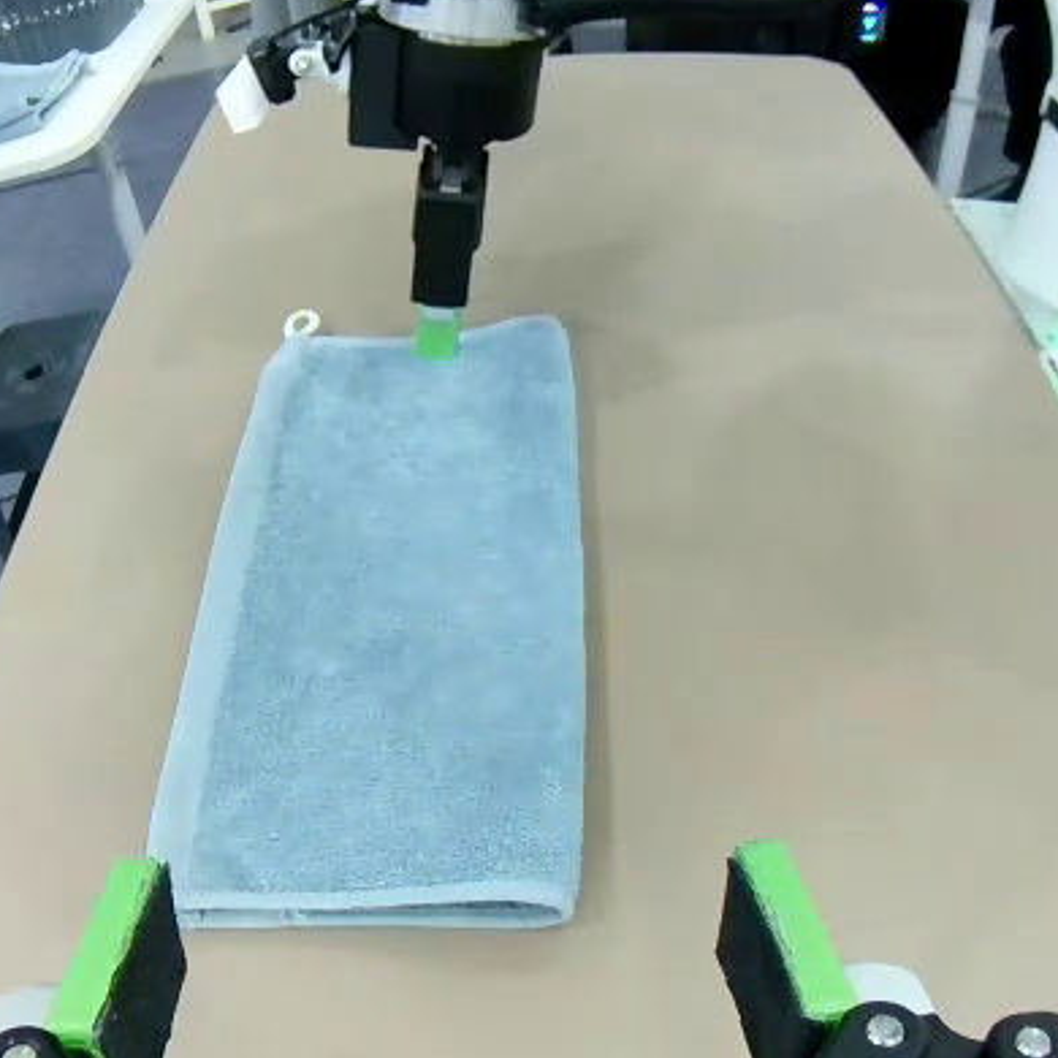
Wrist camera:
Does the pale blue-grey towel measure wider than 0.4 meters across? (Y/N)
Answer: N
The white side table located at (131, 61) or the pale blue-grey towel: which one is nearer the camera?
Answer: the pale blue-grey towel
